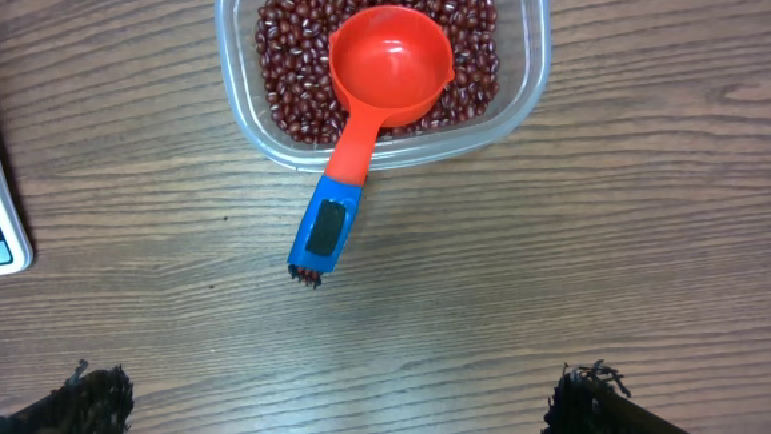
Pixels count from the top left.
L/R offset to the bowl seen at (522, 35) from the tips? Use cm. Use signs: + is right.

8.7

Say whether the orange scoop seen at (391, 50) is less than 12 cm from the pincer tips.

No

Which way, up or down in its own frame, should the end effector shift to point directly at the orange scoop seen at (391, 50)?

up

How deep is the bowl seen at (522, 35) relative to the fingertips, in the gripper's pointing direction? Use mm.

166

